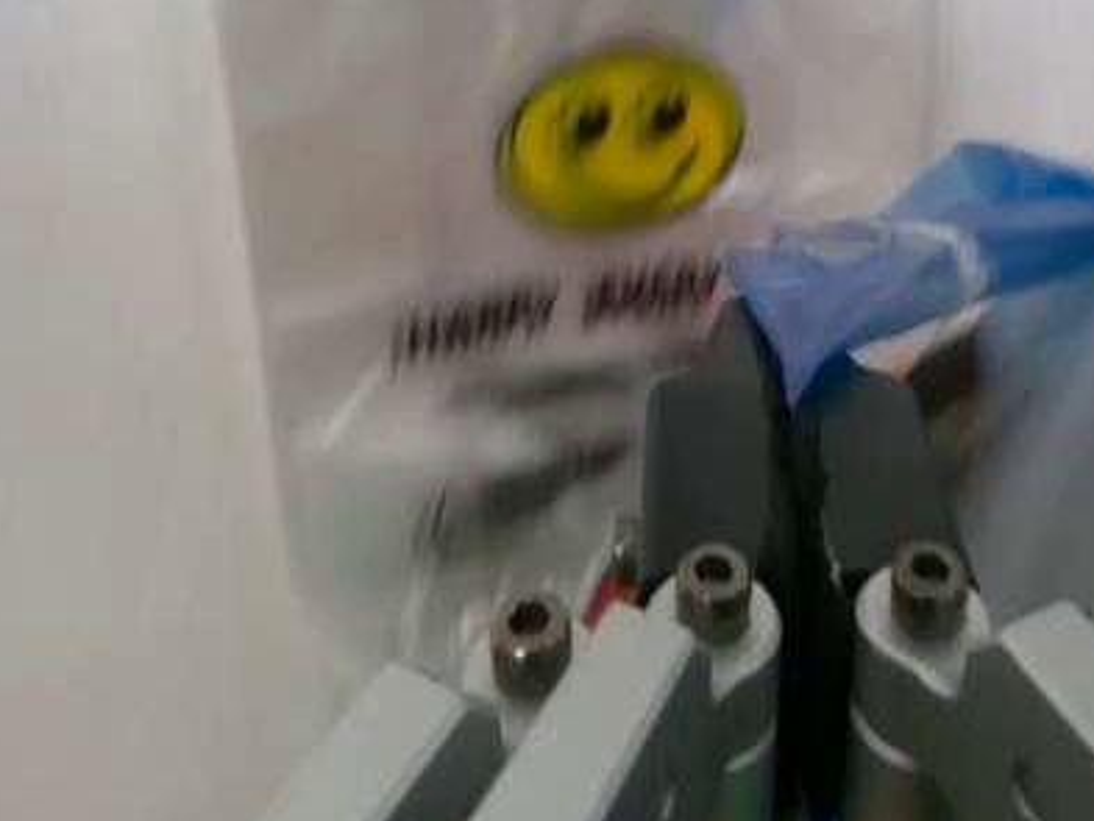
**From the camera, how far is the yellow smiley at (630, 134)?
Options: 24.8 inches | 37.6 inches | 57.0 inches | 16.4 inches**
16.4 inches

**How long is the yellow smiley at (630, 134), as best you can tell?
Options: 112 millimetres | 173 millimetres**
112 millimetres

